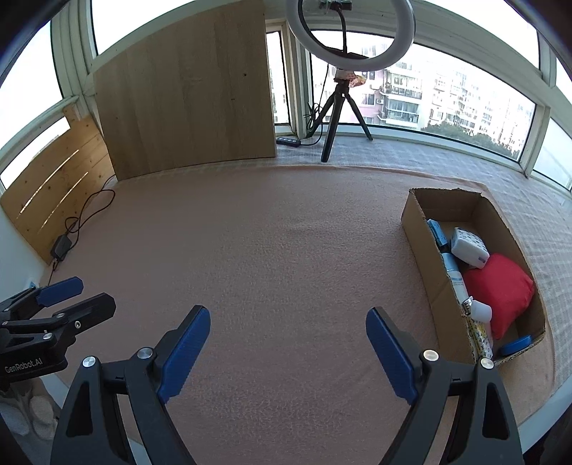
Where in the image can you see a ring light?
[351, 65]

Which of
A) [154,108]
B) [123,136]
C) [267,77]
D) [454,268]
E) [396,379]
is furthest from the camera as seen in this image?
[123,136]

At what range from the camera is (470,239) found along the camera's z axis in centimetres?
22.1

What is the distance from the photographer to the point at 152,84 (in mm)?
363

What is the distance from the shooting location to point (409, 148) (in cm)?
49.5

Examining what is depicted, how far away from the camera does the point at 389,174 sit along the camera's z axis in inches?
16.06

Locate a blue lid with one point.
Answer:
(515, 345)

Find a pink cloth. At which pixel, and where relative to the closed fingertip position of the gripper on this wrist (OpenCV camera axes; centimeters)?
[279,250], offset (-1.2, -3.3, 18.2)

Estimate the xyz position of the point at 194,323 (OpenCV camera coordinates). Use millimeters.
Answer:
(-43, 35, 92)

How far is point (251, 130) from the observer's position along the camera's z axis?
1.468 feet

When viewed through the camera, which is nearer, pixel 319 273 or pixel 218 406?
pixel 218 406

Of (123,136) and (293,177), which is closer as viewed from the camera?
(293,177)

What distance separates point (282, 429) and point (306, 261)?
0.21 meters

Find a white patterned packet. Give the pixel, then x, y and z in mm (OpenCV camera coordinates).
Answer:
[468,247], at (229, -1, 208)

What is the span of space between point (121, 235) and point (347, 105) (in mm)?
641

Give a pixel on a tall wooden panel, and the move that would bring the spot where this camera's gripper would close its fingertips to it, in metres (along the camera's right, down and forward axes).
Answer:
(186, 97), offset (-0.241, -0.396, 0.264)

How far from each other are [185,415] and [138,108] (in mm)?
673

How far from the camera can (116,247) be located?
35.7 centimetres

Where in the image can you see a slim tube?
(456, 275)

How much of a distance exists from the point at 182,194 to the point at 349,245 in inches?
14.20

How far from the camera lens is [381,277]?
26.7cm

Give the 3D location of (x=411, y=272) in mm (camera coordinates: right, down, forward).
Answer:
(170, 33, 266)

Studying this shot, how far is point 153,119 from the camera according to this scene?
1.409 feet
